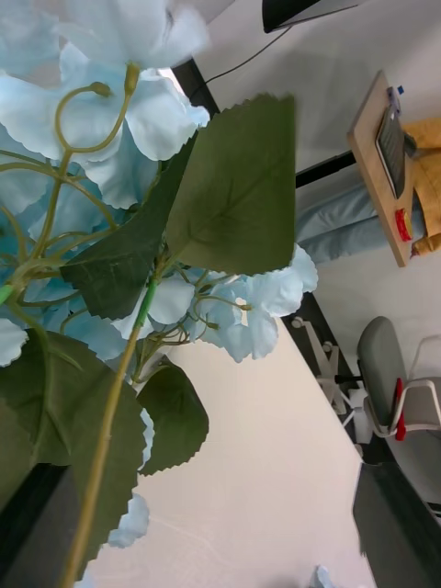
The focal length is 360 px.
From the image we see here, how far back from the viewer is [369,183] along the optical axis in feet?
2.912

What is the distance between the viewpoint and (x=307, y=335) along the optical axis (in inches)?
84.14

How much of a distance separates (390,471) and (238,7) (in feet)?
6.560

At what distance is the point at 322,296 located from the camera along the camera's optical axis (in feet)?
7.476

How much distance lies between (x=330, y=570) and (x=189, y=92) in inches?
72.07

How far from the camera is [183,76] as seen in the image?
1.686m

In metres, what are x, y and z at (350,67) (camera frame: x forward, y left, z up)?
(1.530, -0.566, 0.975)

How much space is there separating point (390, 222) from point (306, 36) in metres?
1.104

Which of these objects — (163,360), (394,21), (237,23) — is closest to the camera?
(163,360)

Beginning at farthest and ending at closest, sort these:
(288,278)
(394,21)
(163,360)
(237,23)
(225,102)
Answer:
(225,102) → (237,23) → (394,21) → (163,360) → (288,278)

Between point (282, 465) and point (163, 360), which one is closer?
point (163, 360)

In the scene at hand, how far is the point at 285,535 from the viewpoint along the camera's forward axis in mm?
434

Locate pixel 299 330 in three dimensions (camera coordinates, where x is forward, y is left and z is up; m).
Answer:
(2.099, -0.474, -0.210)

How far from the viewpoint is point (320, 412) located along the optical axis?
22.24 inches

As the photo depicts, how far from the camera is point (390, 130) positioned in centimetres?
112.1

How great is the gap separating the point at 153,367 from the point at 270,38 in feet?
5.969

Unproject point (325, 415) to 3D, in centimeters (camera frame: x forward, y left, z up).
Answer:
(58.0, -17.3, -19.6)

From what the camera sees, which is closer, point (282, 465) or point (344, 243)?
point (282, 465)

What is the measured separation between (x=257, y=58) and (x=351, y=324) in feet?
5.237

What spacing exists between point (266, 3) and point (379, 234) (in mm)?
1310

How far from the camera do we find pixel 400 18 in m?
1.380

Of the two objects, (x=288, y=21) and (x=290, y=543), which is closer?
(x=290, y=543)

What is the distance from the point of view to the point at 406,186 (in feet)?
4.002
